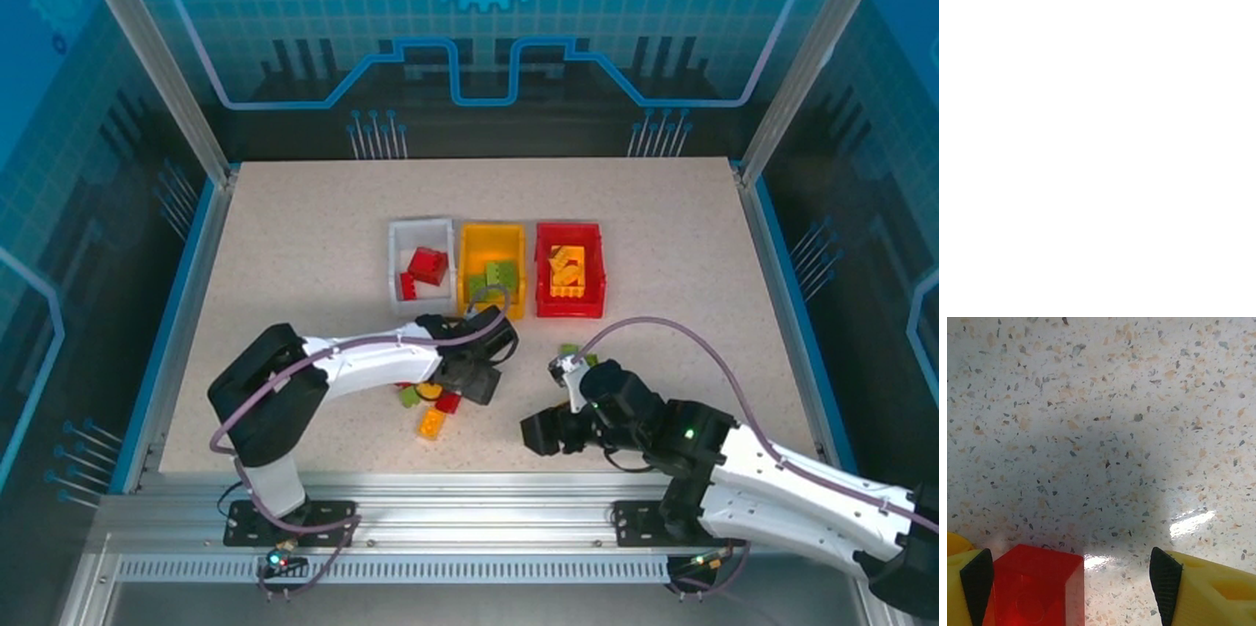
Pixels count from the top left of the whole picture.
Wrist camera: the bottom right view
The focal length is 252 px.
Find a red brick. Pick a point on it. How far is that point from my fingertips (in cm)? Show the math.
Where the fingertips would meet: pixel (1071, 563), depth ≈ 9.3 cm
Red brick: pixel (1037, 588), depth ≈ 9.3 cm
Ahead = object depth − fingertip depth = 9.3 − 9.3 = 0.0 cm
Right of the fingertips ≈ -1.3 cm
Down from the fingertips ≈ 0.9 cm
Straight-line distance = √(ahead² + right² + down²) = √(0.0² + (-1.3)² + 0.9²) = 1.6 cm
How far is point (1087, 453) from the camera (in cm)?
10.7
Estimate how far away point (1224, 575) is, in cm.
6.9
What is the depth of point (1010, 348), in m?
0.102
